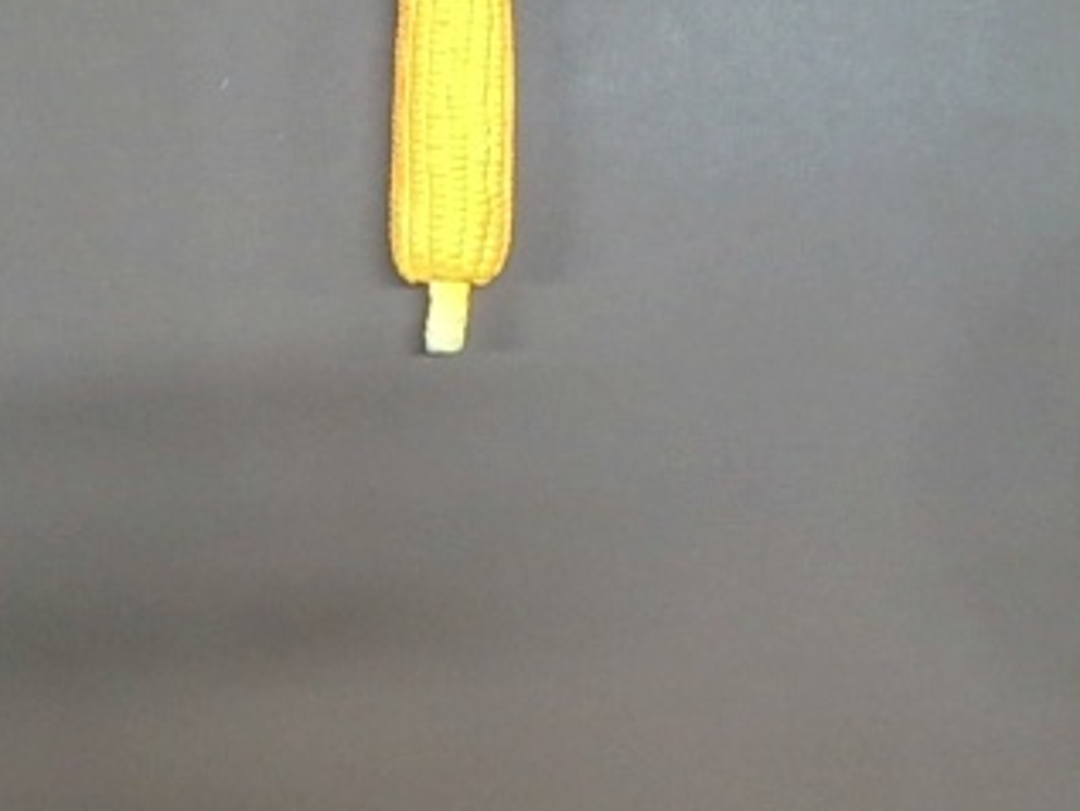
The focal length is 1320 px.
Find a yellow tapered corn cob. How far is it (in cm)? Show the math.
Pixel: (454, 100)
Edge pixels: (396, 81), (512, 81)
Size in the image = 512 - 396 = 116 px
Actual size ≈ 4.6 cm
Depth = focal length * actual size / size in the image = 1320 * 4.6 / 116 = 52.3 cm
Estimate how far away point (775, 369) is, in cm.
57.3
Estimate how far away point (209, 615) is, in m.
0.609
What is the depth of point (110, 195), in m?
0.566
